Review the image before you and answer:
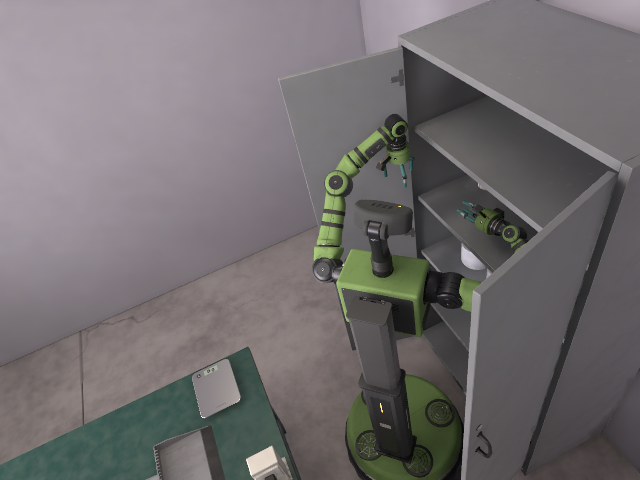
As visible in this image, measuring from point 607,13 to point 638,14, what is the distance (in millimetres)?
95

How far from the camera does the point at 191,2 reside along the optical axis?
2349 mm

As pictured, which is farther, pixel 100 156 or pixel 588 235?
pixel 100 156

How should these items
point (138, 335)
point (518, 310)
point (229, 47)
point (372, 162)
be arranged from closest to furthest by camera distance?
point (518, 310)
point (372, 162)
point (229, 47)
point (138, 335)

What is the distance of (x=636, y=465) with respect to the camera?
2.072m

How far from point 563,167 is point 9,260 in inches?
117.85

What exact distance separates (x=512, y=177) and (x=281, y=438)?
1230 mm

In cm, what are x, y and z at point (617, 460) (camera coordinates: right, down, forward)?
(137.0, 101.5, 212.5)

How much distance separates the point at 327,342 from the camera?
2866 mm

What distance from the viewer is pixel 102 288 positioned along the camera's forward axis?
319.1 centimetres

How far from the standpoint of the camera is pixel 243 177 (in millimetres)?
3099

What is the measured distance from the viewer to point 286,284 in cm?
326.4

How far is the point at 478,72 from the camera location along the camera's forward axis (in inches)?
49.64

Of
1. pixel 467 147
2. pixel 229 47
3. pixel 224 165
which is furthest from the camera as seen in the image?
pixel 224 165

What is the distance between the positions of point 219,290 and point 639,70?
279.8 centimetres

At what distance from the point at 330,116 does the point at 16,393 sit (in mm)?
2880

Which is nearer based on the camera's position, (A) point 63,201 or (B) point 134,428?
(B) point 134,428

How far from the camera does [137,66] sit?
2.430m

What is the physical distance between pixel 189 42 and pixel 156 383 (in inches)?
79.90

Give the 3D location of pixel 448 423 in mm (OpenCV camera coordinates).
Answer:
(597, 853, 2145)

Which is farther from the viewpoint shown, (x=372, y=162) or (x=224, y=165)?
(x=224, y=165)

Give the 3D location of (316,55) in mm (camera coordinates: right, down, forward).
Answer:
(-21, -1112, 2783)

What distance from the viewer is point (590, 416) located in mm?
1939
